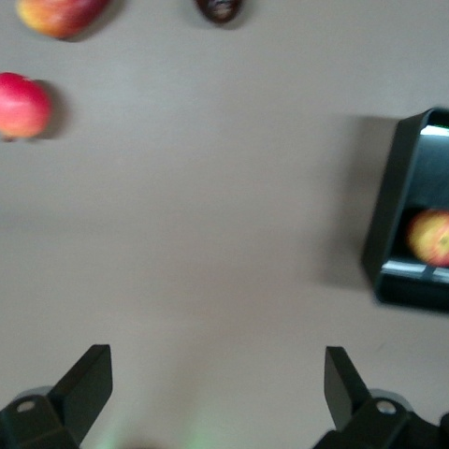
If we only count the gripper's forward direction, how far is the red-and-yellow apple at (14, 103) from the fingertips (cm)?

Close to 29.4 centimetres.

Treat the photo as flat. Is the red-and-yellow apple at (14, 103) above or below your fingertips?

In the photo, the red-and-yellow apple at (14, 103) is above the fingertips.

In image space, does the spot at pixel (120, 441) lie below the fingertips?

Yes.

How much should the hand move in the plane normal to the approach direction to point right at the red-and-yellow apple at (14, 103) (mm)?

Go 268 millimetres to the left and 191 millimetres up.

